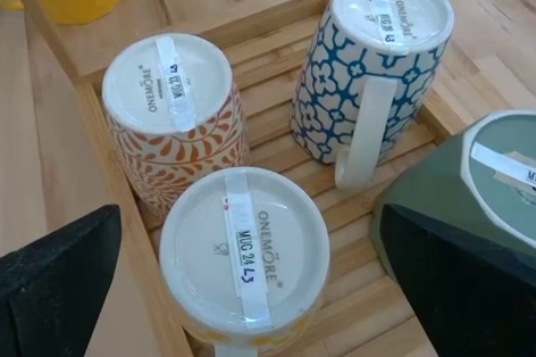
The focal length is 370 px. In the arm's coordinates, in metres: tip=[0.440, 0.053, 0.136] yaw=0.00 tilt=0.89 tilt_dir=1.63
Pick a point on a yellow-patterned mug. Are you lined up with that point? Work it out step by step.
Yellow-patterned mug: at (244, 246)
Spot straight below the gripper: (255, 248)
Gap right in the picture ≈ -0.005 m
Gap up in the picture ≈ 0.001 m
Picture right, in the arm's axes = (cos(yaw), sin(yaw)) = (cos(0.00), sin(0.00)) = (1.000, 0.000)
Picture up, in the arm's axes = (-sin(yaw), cos(yaw)) = (0.000, 1.000)
Move = gap right · picture right + gap up · picture up = -0.005 · (1.000, 0.000) + 0.001 · (0.000, 1.000) = (-0.005, 0.001) m
New position = tip + move = (0.440, 0.053) + (-0.005, 0.001) = (0.435, 0.054) m
Distance to move = √((-0.005)² + 0.001²) = 0.005 m
Lined up (within 0.02 m)? 0.005 < 0.02, so yes
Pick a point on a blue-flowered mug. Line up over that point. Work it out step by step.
Blue-flowered mug: at (377, 50)
Spot straight below the gripper: (255, 248)
Gap right in the picture ≈ 0.066 m
Gap up in the picture ≈ 0.101 m
Picture right, in the arm's axes = (cos(yaw), sin(yaw)) = (cos(0.00), sin(0.00)) = (1.000, 0.000)
Picture up, in the arm's axes = (-sin(yaw), cos(yaw)) = (0.000, 1.000)
Move = gap right · picture right + gap up · picture up = 0.066 · (1.000, 0.000) + 0.101 · (0.000, 1.000) = (0.066, 0.101) m
New position = tip + move = (0.440, 0.053) + (0.066, 0.101) = (0.506, 0.154) m
Distance to move = √(0.066² + 0.101²) = 0.121 m
Already lined up (within 0.02 m)? 0.121 ≥ 0.02, so no
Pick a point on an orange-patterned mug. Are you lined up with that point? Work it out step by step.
Orange-patterned mug: at (169, 96)
Spot straight below the gripper: (255, 248)
Gap right in the picture ≈ -0.039 m
Gap up in the picture ≈ 0.074 m
Picture right, in the arm's axes = (cos(yaw), sin(yaw)) = (cos(0.00), sin(0.00)) = (1.000, 0.000)
Picture up, in the arm's axes = (-sin(yaw), cos(yaw)) = (0.000, 1.000)
Move = gap right · picture right + gap up · picture up = -0.039 · (1.000, 0.000) + 0.074 · (0.000, 1.000) = (-0.039, 0.074) m
New position = tip + move = (0.440, 0.053) + (-0.039, 0.074) = (0.401, 0.127) m
Distance to move = √((-0.039)² + 0.074²) = 0.084 m
Lined up (within 0.02 m)? 0.084 ≥ 0.02, so no
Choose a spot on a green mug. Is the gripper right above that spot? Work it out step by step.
Green mug: at (518, 204)
Spot straight below the gripper: (255, 248)
Gap right in the picture ≈ 0.111 m
Gap up in the picture ≈ 0.021 m
Picture right, in the arm's axes = (cos(yaw), sin(yaw)) = (cos(0.00), sin(0.00)) = (1.000, 0.000)
Picture up, in the arm's axes = (-sin(yaw), cos(yaw)) = (0.000, 1.000)
Move = gap right · picture right + gap up · picture up = 0.111 · (1.000, 0.000) + 0.021 · (0.000, 1.000) = (0.111, 0.021) m
New position = tip + move = (0.440, 0.053) + (0.111, 0.021) = (0.551, 0.074) m
Distance to move = √(0.111² + 0.021²) = 0.113 m
Lined up (within 0.02 m)? 0.113 ≥ 0.02, so no
